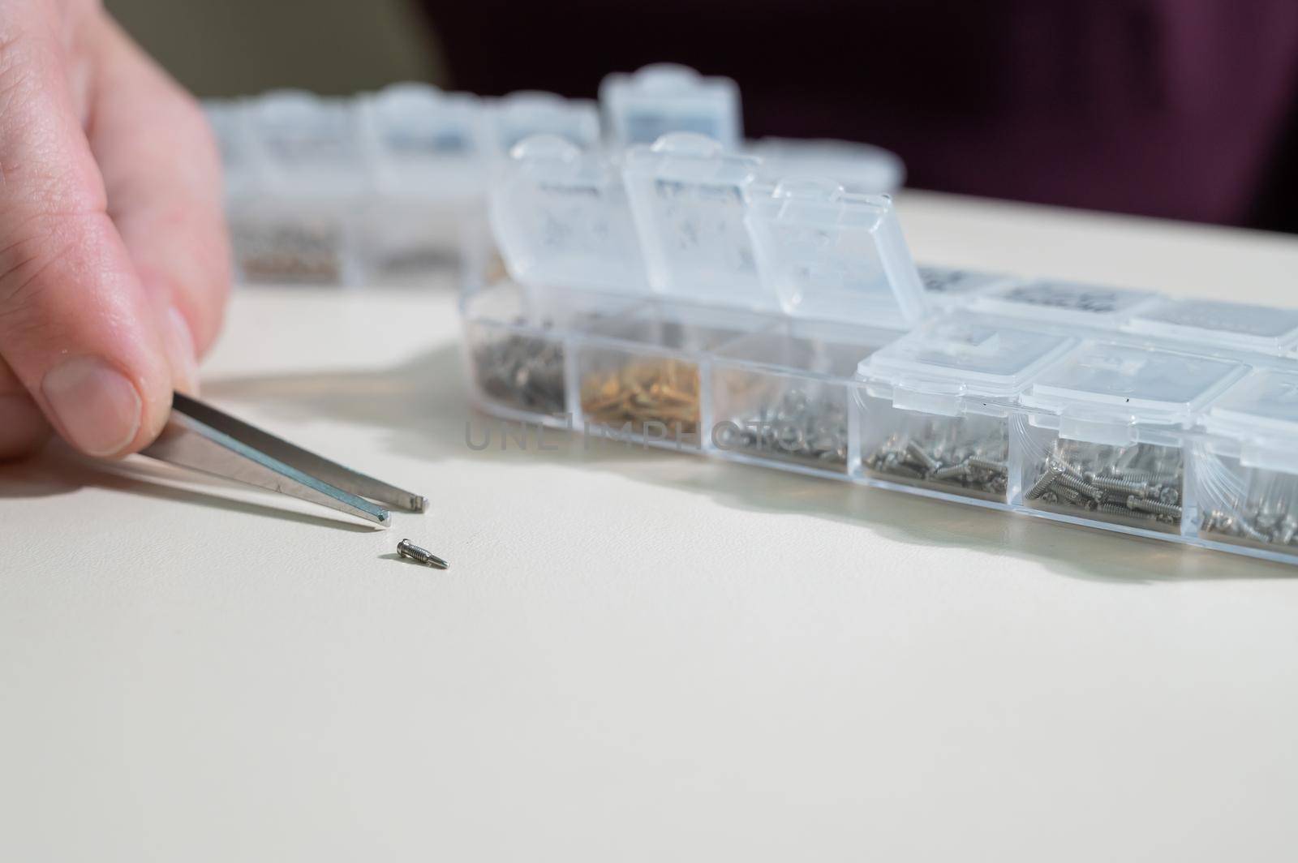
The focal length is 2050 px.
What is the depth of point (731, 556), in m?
0.250
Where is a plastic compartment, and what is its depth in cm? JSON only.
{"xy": [1115, 432], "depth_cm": 24.8}
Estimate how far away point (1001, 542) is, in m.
0.252
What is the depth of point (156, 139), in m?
0.320
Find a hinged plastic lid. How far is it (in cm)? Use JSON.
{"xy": [1131, 386], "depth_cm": 25.2}
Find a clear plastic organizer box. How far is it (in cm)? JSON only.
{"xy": [449, 162], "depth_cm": 38.3}
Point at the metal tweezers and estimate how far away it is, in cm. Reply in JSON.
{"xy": [270, 464], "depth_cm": 26.7}
